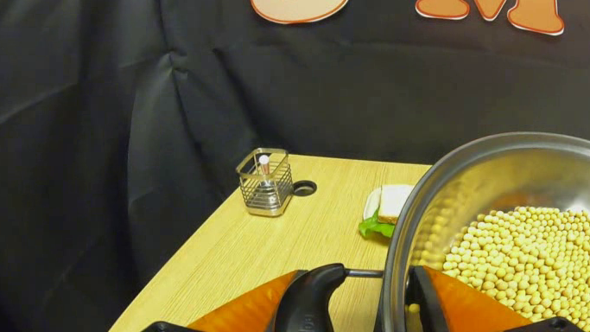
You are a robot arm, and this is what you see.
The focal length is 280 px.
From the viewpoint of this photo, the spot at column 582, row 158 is 12.4 cm away.
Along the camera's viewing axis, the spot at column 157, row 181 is 79.1 cm out.
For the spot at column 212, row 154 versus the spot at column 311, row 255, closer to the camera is the spot at column 311, row 255.
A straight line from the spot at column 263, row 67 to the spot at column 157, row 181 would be 49.9 cm long.
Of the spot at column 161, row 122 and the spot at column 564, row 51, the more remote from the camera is the spot at column 161, row 122.
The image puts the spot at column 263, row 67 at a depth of 69.5 cm.
